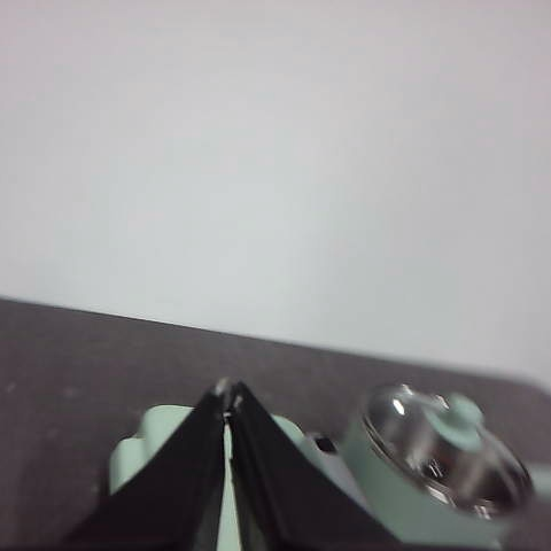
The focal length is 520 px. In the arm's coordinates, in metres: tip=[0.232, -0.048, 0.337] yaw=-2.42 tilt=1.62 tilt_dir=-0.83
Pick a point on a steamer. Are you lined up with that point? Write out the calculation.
Steamer: pixel (432, 483)
Where the gripper would land, going straight down: below the picture
Offset right in the picture ≈ 0.210 m
Offset up in the picture ≈ 0.235 m
Picture right, in the arm's axes = (cos(yaw), sin(yaw)) = (cos(-2.42), sin(-2.42)) = (-0.751, -0.661)
Picture up, in the arm's axes = (-sin(yaw), cos(yaw)) = (0.661, -0.751)
Move = offset right × picture right + offset up × picture up = 0.210 × (-0.751, -0.661) + 0.235 × (0.661, -0.751) = (-0.002, -0.315) m
Target = tip + move = (0.232, -0.048) + (-0.002, -0.315) = (0.230, -0.363) m
Distance to move = √((-0.002)² + (-0.315)²) = 0.315 m
Lined up (within 0.02 m)? 0.315 ≥ 0.02, so no
